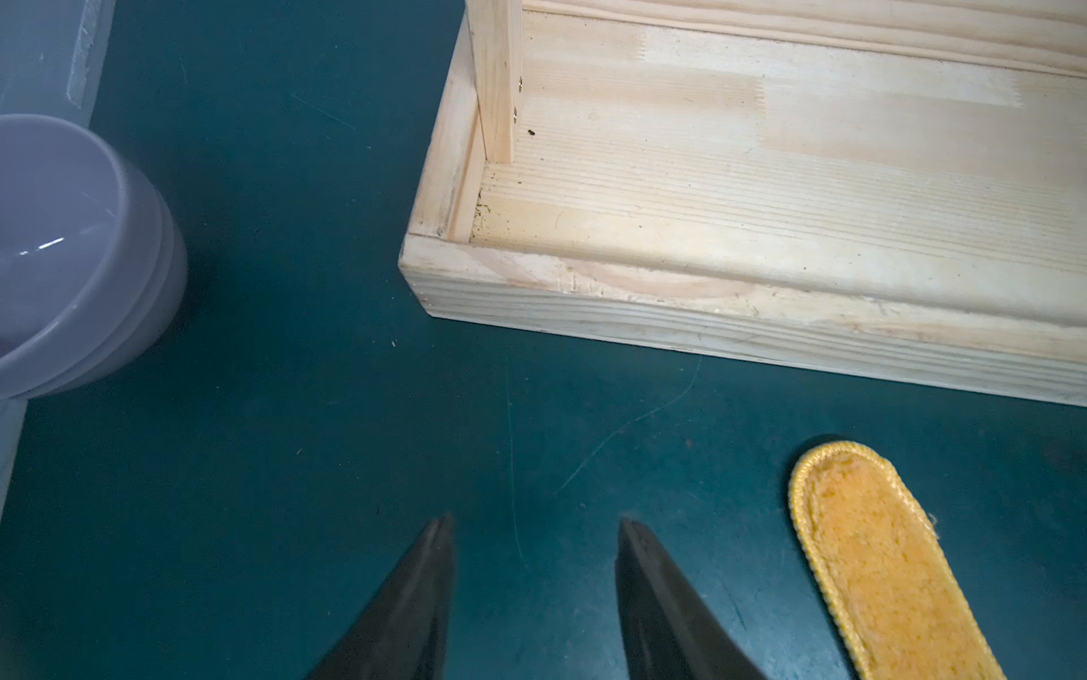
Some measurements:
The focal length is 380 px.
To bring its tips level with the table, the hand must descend 86 mm.
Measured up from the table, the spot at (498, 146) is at 18 mm.
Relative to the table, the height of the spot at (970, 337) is 51 mm.
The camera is 193 mm above the table.
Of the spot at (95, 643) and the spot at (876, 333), the spot at (95, 643) is lower.
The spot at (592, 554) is 0 mm above the table.
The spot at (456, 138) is 50 mm above the table.
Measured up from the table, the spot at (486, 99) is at 47 mm.
